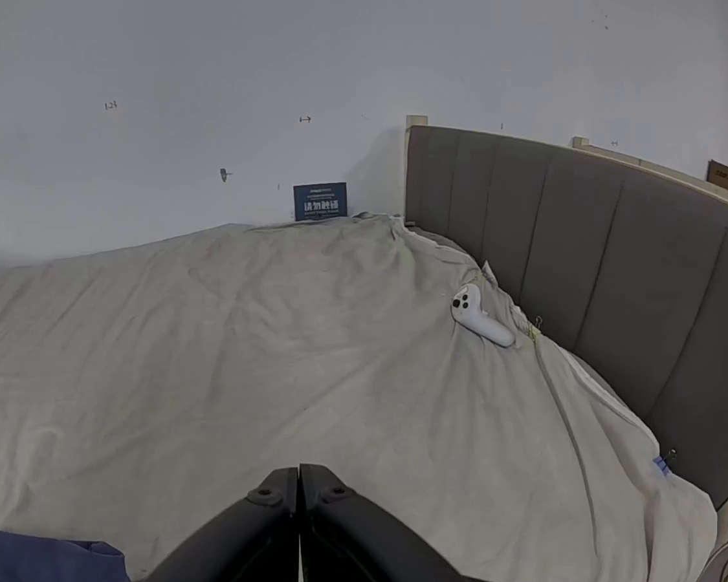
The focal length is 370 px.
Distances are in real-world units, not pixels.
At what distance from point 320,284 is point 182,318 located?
277 mm

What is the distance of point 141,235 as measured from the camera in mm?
1060

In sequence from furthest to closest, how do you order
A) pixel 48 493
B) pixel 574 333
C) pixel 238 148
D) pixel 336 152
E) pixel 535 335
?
pixel 336 152 > pixel 238 148 > pixel 535 335 > pixel 574 333 > pixel 48 493

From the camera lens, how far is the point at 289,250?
0.901m

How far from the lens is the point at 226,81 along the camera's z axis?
950mm

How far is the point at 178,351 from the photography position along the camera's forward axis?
52.3 centimetres

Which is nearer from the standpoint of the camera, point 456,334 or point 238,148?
point 456,334

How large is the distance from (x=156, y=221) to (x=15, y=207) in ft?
1.826

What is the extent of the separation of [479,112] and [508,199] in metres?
0.760

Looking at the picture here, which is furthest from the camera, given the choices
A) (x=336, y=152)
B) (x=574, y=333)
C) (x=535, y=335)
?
(x=336, y=152)

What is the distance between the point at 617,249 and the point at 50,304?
42.73 inches

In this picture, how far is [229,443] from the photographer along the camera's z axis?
0.380 meters

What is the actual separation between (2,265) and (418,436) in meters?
1.494

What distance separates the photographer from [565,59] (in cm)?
120.5

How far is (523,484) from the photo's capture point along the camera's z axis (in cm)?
34.4

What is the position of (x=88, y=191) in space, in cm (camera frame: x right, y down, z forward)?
(-87.6, -34.1, 93.7)

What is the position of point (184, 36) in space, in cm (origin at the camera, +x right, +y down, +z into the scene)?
(-50.2, -78.1, 84.4)

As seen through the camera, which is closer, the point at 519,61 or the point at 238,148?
the point at 238,148

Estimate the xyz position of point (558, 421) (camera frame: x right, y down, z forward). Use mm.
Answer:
(257, 163, 420)

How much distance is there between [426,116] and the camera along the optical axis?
109.2 centimetres

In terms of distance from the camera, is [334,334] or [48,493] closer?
[48,493]

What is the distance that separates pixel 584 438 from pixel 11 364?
0.905m

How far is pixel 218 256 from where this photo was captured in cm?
88.2
